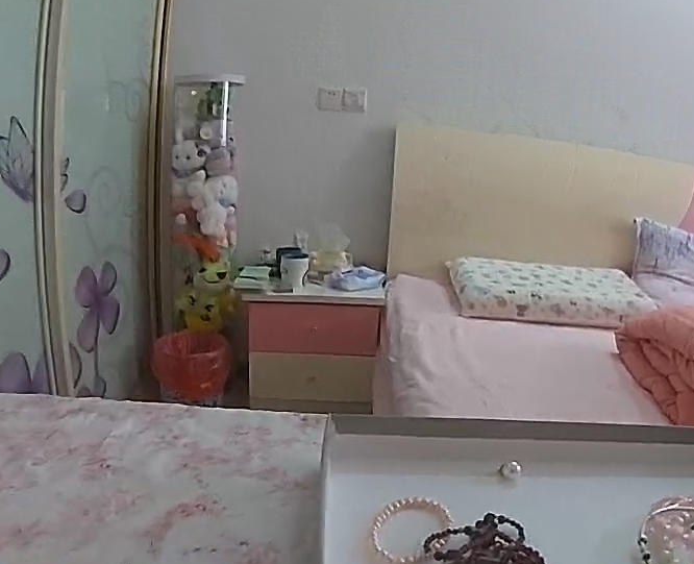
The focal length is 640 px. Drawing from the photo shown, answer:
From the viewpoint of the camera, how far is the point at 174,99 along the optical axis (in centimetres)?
214.2

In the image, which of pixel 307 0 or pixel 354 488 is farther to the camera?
pixel 307 0

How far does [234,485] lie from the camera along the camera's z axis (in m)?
0.408

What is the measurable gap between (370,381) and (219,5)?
59.46 inches

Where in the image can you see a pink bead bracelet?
(407, 532)

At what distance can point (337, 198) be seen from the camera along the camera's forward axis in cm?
238.6

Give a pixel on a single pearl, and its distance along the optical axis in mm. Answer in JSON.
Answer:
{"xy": [509, 469], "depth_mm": 423}

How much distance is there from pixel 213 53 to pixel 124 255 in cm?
82.2

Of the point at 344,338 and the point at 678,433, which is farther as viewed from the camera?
the point at 344,338

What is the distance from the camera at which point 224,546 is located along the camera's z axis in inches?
13.35

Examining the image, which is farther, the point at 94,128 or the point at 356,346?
the point at 356,346

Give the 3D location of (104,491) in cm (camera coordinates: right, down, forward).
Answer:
(-16.5, 13.2, 39.0)

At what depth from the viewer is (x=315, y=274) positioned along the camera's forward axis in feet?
7.359

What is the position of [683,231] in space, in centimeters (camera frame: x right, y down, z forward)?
(125.8, -23.5, 220.0)

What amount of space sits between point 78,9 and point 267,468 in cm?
159.7

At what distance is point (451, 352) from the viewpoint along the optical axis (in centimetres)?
162.4

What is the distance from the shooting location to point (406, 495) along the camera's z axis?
39.9 centimetres

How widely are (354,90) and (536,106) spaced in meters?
0.674

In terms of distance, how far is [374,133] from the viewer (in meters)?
2.338
